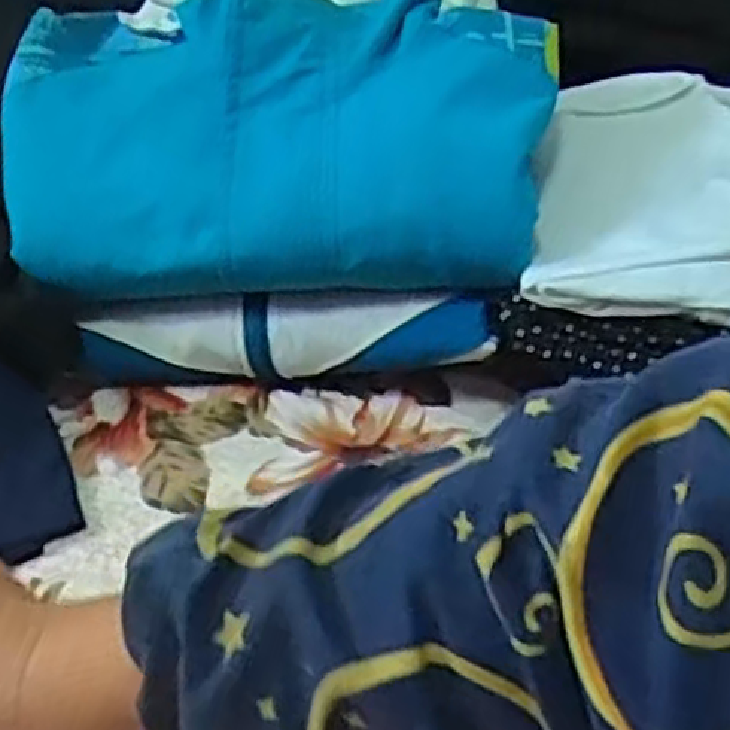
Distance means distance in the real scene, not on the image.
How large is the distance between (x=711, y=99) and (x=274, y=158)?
275mm

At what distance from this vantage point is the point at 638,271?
52.4cm

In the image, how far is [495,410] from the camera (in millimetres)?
591

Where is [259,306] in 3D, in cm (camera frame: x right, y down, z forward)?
(-5.8, -3.3, 57.2)

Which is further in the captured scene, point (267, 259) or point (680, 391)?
point (267, 259)

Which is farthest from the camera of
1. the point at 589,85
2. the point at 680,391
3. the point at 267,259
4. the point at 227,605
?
the point at 589,85

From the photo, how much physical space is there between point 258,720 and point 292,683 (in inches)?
0.67

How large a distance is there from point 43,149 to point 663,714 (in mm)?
436

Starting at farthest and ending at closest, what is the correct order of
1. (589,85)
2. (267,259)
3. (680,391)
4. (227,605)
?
1. (589,85)
2. (267,259)
3. (227,605)
4. (680,391)

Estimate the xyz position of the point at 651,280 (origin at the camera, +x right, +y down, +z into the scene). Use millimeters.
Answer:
(138, -42, 516)

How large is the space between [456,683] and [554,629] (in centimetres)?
3.1

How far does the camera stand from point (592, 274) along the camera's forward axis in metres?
0.526

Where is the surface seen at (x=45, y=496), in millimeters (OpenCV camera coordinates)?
(-166, 69, 532)

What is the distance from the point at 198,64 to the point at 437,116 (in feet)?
0.462

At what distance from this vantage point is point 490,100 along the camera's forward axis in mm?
581

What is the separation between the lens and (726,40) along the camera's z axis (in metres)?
0.806

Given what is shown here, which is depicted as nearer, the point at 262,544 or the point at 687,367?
the point at 687,367

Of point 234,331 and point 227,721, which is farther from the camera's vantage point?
point 234,331

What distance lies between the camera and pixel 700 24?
78.4 cm

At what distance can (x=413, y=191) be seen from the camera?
1.863 feet

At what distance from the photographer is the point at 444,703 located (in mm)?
295

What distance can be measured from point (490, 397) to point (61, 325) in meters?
0.249

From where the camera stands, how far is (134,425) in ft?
1.911
